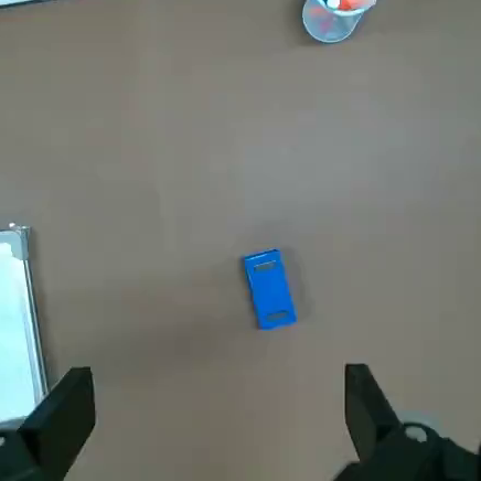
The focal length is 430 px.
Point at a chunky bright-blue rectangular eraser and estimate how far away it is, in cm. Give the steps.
Location: (275, 310)
Edges: (260, 253), (278, 327)
Size in the image = √((278 − 260)² + (327 − 253)²) = 76 px
Real size ≈ 10.8 cm
Depth = focal length × real size / size in the image = 430 × 10.8 / 76 = 61.1 cm
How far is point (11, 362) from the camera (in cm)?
63.3
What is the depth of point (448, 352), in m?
0.635
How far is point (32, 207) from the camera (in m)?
0.636
